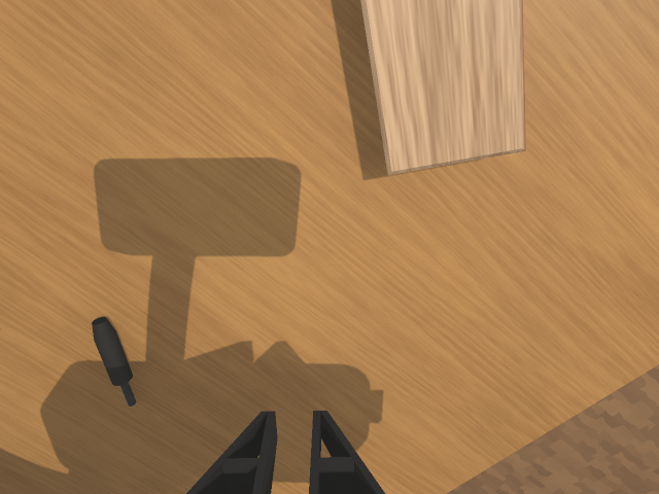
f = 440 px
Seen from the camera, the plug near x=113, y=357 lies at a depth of 0.175 m.
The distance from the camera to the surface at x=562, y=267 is 0.153 m.
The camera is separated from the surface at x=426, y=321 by 0.166 m.
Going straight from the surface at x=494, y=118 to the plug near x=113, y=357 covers 0.162 m.
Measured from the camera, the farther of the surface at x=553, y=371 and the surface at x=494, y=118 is the surface at x=553, y=371.
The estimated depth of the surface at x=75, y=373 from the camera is 0.190 m.
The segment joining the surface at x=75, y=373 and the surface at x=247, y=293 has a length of 0.089 m.
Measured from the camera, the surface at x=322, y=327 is 0.171 m away.
